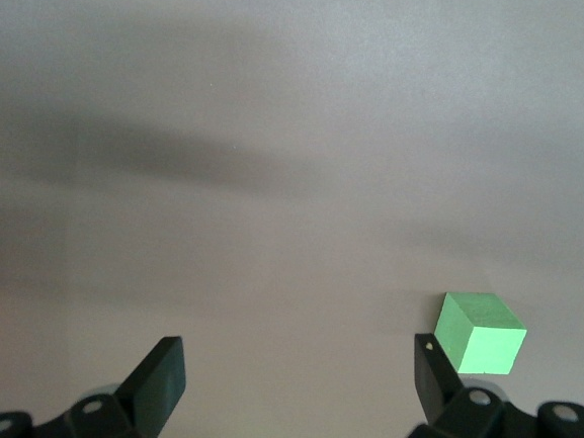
the green cube at <482, 331> along-axis offset from the fingertips ... 8.1 in
the green cube at <482, 331> offset from gripper (L/R) ... 6.5 in right
